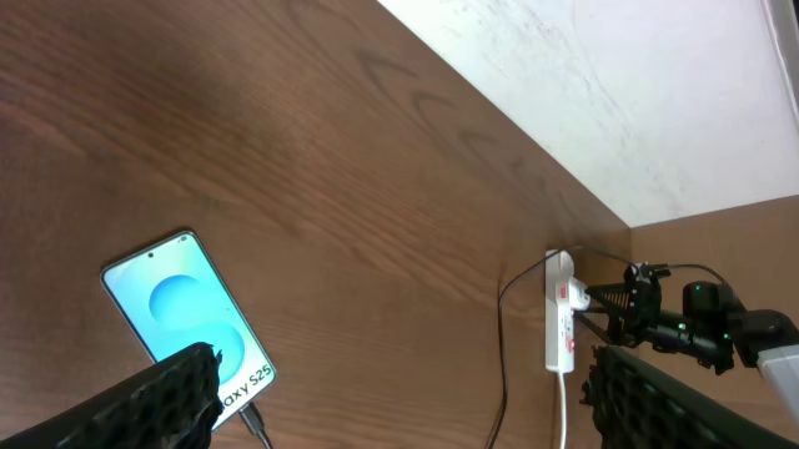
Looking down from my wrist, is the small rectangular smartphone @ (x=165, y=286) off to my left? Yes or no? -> Yes
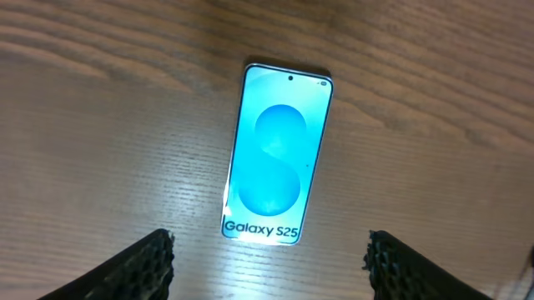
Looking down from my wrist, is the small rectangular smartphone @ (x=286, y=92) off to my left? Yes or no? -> No
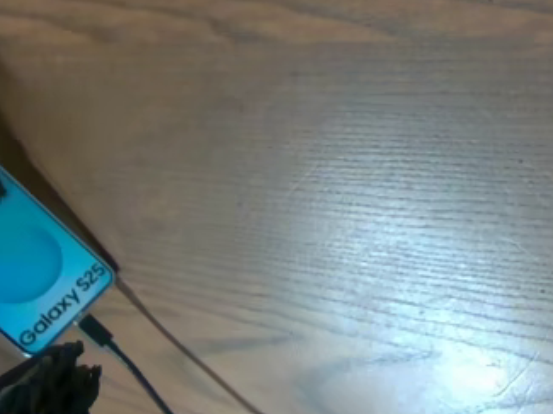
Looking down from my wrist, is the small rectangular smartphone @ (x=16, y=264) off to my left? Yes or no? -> Yes
